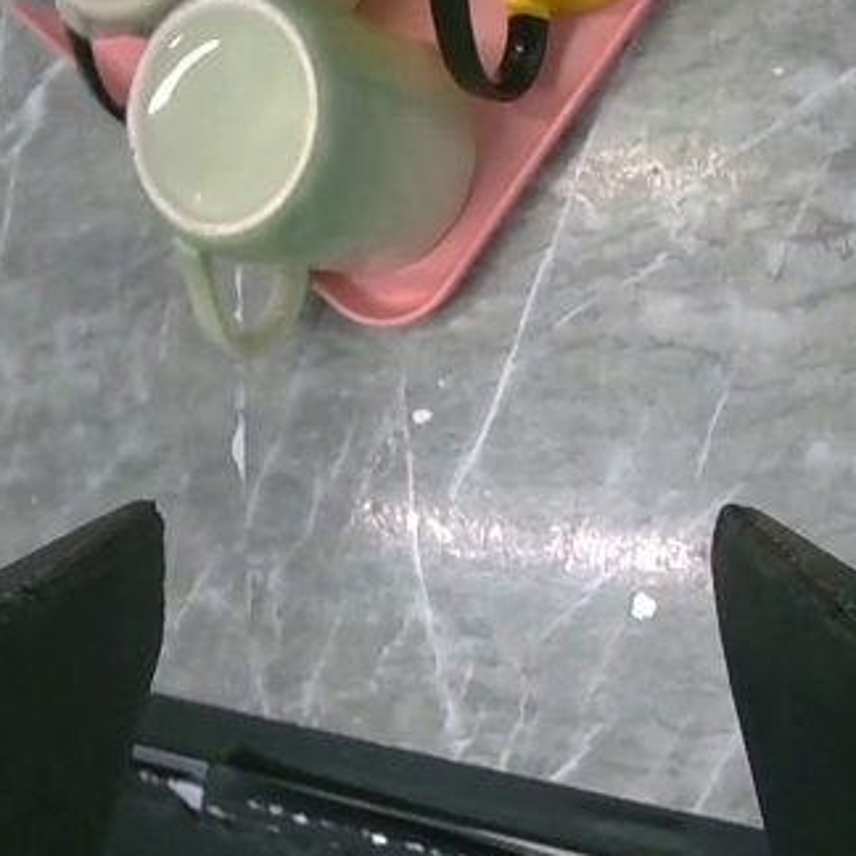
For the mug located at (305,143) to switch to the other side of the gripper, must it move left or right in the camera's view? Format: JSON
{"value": "right"}

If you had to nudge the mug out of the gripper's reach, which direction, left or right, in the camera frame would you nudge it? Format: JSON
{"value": "left"}

